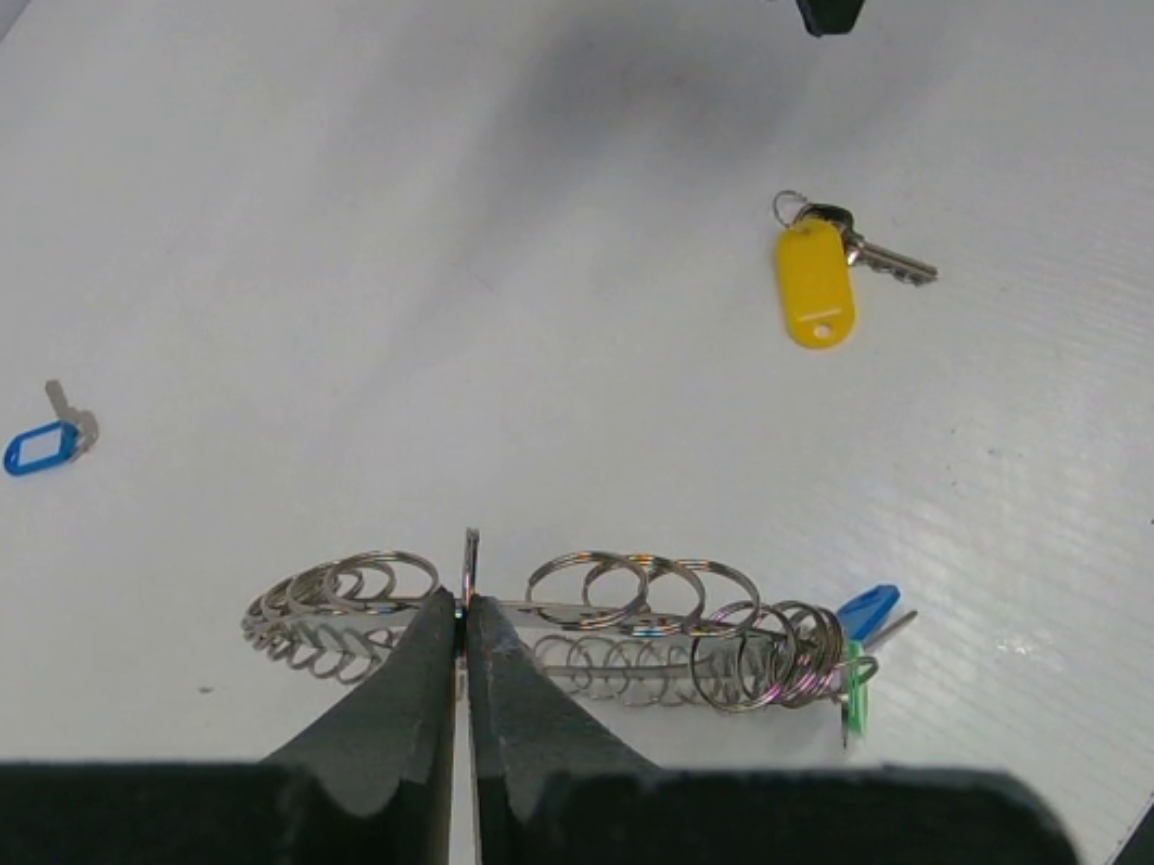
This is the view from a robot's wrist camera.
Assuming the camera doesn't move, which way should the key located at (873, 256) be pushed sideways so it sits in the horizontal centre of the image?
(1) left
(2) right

1

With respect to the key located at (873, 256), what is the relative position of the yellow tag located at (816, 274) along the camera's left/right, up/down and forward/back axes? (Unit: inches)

0.7 in left, then 0.2 in down, then 0.1 in forward

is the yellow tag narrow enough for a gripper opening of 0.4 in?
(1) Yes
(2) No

2

